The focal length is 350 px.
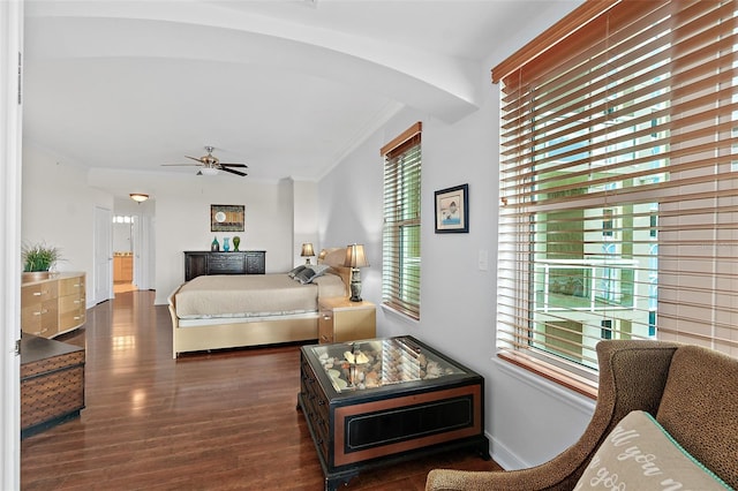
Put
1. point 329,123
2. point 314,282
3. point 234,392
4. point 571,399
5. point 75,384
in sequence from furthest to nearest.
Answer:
point 314,282
point 329,123
point 234,392
point 75,384
point 571,399

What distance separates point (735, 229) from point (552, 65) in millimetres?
1111

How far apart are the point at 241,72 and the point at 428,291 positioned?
227 cm

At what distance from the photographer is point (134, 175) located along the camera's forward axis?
261 inches

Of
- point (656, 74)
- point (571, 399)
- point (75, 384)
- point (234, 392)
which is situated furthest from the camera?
point (234, 392)

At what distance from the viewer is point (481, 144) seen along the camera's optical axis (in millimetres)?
2244

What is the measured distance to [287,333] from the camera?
173 inches

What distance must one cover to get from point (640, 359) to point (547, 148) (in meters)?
1.13

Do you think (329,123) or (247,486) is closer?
(247,486)

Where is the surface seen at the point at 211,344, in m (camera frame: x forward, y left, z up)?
(4.10, 1.84, -1.15)

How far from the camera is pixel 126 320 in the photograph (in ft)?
18.5

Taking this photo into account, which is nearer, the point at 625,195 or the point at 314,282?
the point at 625,195

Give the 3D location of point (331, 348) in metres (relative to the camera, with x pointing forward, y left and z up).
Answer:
(2.61, 0.28, -0.77)

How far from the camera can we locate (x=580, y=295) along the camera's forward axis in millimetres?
1729

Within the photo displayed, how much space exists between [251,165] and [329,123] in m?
2.74

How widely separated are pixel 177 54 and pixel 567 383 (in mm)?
2667

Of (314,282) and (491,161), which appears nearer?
(491,161)

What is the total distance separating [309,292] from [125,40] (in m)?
3.20

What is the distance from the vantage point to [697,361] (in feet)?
2.97

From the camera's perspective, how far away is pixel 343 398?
72.6 inches

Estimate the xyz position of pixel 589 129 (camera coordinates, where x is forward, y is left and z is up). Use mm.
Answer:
(1637, -1029, 540)

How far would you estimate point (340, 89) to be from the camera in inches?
120

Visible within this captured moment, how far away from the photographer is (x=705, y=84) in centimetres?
118
